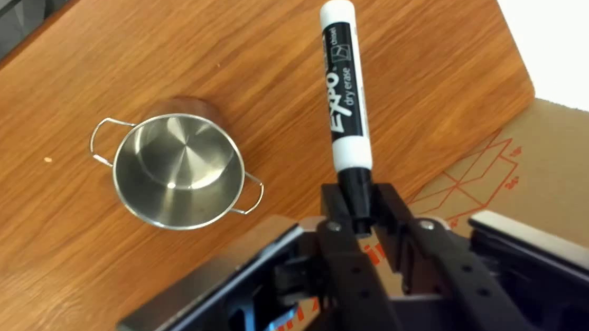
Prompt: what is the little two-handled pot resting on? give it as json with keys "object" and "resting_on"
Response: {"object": "pot", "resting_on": "table"}

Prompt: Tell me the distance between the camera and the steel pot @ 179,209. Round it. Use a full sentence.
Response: The steel pot @ 179,209 appears at a camera distance of 0.33 m.

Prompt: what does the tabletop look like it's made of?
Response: It looks like it's made of wood.

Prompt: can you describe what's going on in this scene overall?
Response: A gripper is holding a dry erase marker above a brown surface. A small shiny metal container with two handles sits off to the left, and there's some cardboard with red printing on the right.

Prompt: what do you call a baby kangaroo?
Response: a joey

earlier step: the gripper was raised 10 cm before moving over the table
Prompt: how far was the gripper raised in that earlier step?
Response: It was raised 10 cm.

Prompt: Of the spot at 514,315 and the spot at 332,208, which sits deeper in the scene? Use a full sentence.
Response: Of the pair the spot at 514,315 and the spot at 332,208, the one farther out is the spot at 332,208.

